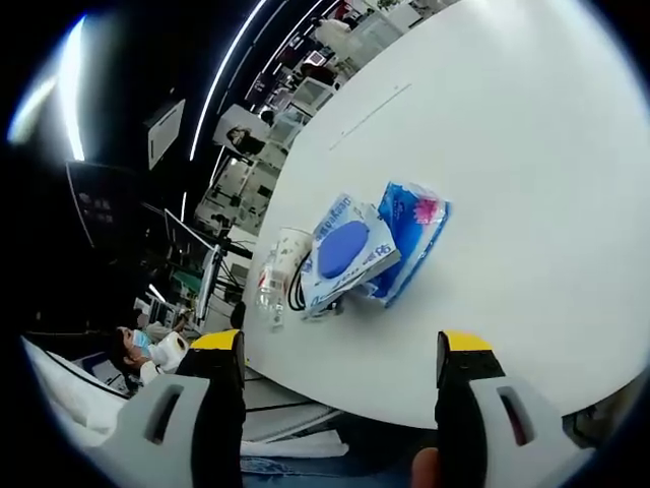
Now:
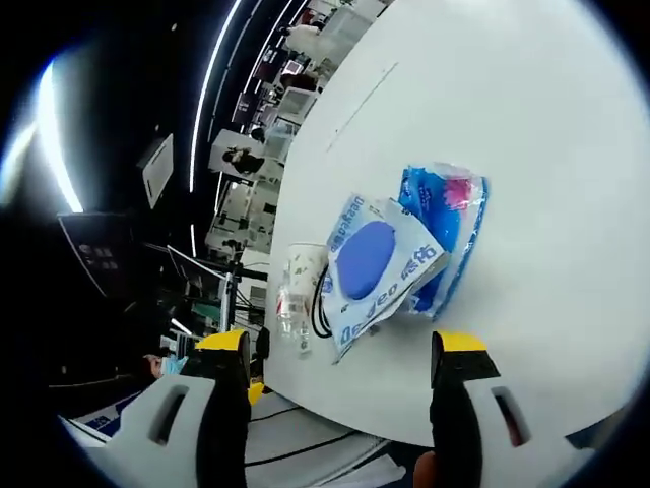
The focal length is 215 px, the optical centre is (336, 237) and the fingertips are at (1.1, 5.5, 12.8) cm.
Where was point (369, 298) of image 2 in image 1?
[337, 278]
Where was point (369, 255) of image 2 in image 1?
[344, 247]
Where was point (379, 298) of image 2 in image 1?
[343, 277]
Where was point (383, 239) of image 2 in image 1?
[358, 236]
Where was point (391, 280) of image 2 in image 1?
[355, 266]
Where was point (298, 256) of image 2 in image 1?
[286, 239]
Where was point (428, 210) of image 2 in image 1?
[398, 220]
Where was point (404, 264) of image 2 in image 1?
[367, 255]
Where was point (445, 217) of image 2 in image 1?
[410, 227]
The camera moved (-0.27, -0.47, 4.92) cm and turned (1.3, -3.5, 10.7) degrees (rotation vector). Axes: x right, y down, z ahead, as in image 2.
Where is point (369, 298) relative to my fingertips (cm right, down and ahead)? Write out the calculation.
Same point in image 1: (337, 278)
Lens distortion: too large to triangulate
Depth ~ 15.5 cm
Right of the camera ~ 2.5 cm
Down from the camera ~ 4.5 cm
Offset = (right, down, depth) - fingertips = (2.5, 4.5, 15.5) - (1.1, 5.5, 12.8) = (1.4, -1.0, 2.7) cm
Would closing now pinch that exact spot? no
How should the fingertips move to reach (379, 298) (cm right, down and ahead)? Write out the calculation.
Same point in image 1: (343, 277)
Lens distortion: too large to triangulate
Depth ~ 13.7 cm
Right of the camera ~ 2.9 cm
Down from the camera ~ 4.0 cm
Offset = (right, down, depth) - fingertips = (2.9, 4.0, 13.7) - (1.1, 5.5, 12.8) = (1.8, -1.5, 0.9) cm
Would closing now pinch that exact spot? maybe
